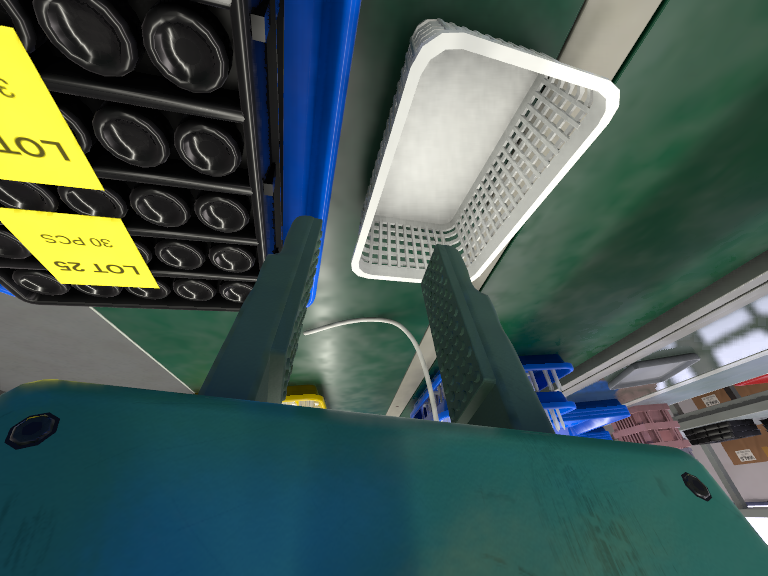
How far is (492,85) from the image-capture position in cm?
19.5

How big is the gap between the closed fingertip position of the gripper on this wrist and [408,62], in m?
0.094

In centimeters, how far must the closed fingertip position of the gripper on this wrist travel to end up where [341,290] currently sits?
22.4

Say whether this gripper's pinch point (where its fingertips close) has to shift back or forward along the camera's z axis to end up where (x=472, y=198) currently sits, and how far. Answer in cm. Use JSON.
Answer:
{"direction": "forward", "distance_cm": 11.2}

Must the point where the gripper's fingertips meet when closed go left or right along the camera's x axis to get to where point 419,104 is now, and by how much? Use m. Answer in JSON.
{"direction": "right", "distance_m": 0.026}

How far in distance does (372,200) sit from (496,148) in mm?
108

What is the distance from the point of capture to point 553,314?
1.528 feet

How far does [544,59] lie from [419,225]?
0.516ft

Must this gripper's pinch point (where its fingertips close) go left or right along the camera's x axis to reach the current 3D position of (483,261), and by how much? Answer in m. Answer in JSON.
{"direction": "right", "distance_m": 0.080}

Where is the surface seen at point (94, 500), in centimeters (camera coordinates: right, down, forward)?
(-3.0, 2.2, 3.3)

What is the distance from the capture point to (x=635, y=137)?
236 millimetres

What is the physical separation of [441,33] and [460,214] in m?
0.160

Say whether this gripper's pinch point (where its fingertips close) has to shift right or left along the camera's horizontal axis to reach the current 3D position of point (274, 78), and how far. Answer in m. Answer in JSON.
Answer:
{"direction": "left", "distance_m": 0.048}

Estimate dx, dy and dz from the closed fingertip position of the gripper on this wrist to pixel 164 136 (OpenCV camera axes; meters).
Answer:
(-0.099, -0.050, 0.005)

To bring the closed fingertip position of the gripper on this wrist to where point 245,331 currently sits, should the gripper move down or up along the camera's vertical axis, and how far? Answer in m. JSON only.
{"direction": "down", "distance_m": 0.030}

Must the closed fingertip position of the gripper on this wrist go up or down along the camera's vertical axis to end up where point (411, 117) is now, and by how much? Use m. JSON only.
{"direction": "up", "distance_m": 0.089}

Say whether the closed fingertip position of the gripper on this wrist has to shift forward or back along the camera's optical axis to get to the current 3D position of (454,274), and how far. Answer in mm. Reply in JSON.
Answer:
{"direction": "back", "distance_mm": 28}

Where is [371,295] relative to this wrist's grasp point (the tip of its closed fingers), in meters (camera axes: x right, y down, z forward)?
(-0.011, 0.029, 0.233)

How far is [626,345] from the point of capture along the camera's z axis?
56.7 centimetres

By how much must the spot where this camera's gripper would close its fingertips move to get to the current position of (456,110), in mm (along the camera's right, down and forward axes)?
(50, -93, 60)
